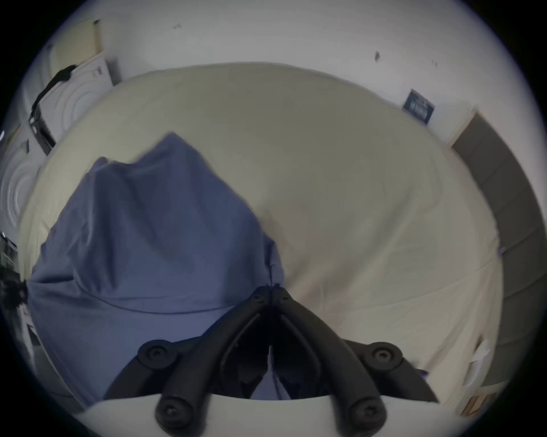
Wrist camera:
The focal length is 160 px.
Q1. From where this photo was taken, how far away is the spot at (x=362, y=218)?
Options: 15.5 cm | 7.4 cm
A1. 15.5 cm

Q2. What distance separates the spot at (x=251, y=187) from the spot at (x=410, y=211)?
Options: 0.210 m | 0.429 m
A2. 0.210 m

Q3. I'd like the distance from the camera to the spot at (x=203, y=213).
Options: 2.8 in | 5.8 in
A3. 5.8 in

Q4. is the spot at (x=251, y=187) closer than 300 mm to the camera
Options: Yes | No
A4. Yes

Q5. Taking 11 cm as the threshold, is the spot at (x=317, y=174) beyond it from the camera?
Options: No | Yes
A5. Yes

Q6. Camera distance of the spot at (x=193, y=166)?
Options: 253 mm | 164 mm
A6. 164 mm

